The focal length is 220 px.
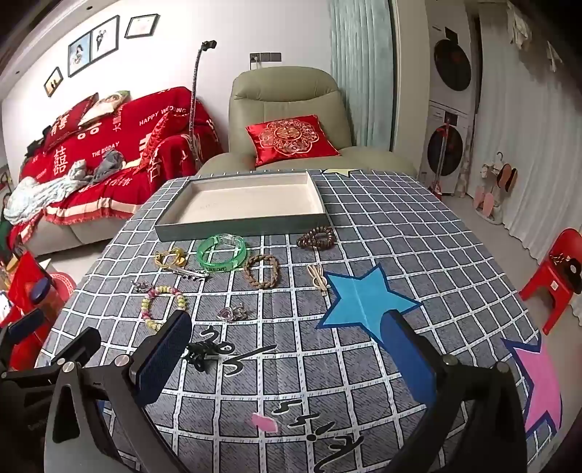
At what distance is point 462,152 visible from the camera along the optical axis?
58.05 inches

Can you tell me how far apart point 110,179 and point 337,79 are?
5.745 ft

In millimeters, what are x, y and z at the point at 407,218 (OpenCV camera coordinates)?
(242, -59, 391)

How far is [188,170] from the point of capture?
3.097 feet

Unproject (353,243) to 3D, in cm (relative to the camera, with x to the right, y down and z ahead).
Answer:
(10.5, -0.8, 33.5)

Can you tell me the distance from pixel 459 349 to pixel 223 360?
26.0 cm

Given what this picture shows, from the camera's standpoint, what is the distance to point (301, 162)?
3.100 ft

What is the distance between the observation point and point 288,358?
19.7cm

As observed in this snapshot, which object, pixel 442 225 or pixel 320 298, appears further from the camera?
pixel 442 225

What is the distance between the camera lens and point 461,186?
1.753 metres

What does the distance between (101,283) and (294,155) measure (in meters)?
0.930

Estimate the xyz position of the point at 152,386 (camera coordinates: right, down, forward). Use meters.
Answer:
(-0.049, 0.051, 0.060)

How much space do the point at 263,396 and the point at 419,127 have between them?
1.561m

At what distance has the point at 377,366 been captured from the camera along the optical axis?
182 millimetres

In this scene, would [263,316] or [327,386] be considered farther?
[263,316]

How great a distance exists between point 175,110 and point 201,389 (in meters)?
1.733

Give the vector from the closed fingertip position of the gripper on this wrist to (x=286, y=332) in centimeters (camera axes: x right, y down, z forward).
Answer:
(0.0, 5.0, 9.2)

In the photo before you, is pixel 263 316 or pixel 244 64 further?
pixel 244 64

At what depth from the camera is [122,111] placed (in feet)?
3.780

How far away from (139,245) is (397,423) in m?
0.459

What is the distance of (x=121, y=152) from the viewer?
1.263 meters

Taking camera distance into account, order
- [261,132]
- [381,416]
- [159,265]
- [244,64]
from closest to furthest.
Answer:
1. [381,416]
2. [159,265]
3. [261,132]
4. [244,64]

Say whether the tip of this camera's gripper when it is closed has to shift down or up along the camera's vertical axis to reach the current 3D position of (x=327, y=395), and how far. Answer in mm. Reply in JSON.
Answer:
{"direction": "down", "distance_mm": 93}

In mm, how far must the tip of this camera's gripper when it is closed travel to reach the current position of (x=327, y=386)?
104

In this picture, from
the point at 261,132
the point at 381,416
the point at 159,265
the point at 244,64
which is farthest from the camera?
the point at 244,64

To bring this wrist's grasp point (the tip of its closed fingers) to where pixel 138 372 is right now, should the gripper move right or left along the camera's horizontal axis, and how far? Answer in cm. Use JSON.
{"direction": "left", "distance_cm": 5.1}

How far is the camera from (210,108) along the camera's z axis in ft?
4.906
